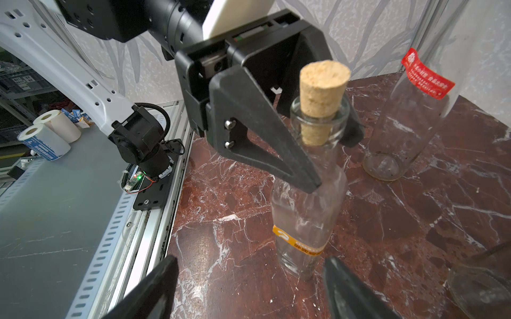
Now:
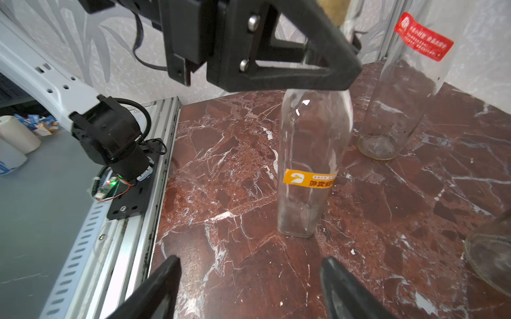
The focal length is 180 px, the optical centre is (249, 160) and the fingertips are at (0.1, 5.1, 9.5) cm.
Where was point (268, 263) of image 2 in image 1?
[264, 264]
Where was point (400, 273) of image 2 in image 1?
[381, 291]
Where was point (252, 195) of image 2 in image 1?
[256, 201]
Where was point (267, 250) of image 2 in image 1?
[264, 253]
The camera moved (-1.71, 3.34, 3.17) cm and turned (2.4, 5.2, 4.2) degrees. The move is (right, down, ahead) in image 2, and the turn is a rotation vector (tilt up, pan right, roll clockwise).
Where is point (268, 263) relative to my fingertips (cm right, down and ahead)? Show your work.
Match in image 1: (264, 264)
Lens distortion: small, but non-square pixels can throw off triangulation
Depth by eye ≈ 24.9 cm
Right of the camera ≈ 2.6 cm
Down from the camera ≈ 13.2 cm
From the fingertips = (right, down, depth) − fingertips = (2.6, 13.2, 24.9) − (0.1, 5.1, 9.5) = (2.5, 8.1, 15.4) cm
Between the fingers? no
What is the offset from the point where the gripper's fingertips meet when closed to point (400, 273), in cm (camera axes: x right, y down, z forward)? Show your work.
Match in image 1: (381, 291)
Lens distortion: small, but non-square pixels can throw off triangulation
Depth by eye ≈ 22.0 cm
Right of the camera ≈ 18.6 cm
Down from the camera ≈ 13.0 cm
From the fingertips = (right, down, depth) − fingertips = (18.6, 13.0, 22.0) − (0.1, 5.1, 9.5) = (18.5, 7.9, 12.5) cm
Between the fingers? no
